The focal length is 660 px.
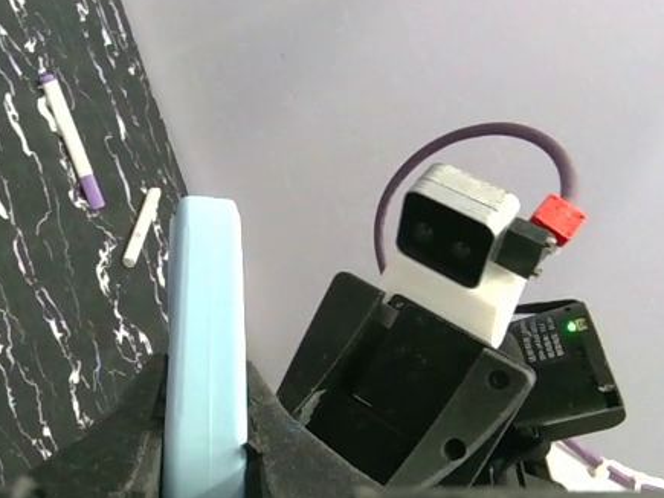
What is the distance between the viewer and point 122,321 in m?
0.56

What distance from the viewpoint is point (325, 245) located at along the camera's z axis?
810 millimetres

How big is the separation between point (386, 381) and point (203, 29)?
24.66 inches

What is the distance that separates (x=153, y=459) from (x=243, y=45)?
761mm

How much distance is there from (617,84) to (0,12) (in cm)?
59.5

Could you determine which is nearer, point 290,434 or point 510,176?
point 290,434

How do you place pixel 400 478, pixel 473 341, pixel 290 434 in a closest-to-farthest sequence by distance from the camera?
pixel 290 434, pixel 400 478, pixel 473 341

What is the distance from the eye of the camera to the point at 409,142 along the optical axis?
77.7 cm

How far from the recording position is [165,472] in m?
0.09

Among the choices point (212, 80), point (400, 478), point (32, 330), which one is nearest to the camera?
point (400, 478)

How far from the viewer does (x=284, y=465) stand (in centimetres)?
8.3

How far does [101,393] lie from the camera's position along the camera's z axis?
1.619 feet

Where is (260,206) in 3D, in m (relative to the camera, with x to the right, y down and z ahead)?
(-0.090, -0.051, 0.815)

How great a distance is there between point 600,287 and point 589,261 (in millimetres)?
30

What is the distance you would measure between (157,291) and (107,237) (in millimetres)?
86

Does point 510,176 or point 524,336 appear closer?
point 524,336

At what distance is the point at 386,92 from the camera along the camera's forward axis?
0.77m

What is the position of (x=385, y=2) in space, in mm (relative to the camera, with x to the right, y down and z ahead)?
(54, -269, 760)

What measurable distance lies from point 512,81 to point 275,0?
277 mm

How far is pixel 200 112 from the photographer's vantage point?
80.9cm

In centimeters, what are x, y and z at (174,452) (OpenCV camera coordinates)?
(-2.2, 2.9, 8.9)

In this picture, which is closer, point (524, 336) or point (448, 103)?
point (524, 336)

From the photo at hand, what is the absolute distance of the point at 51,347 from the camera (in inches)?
17.78
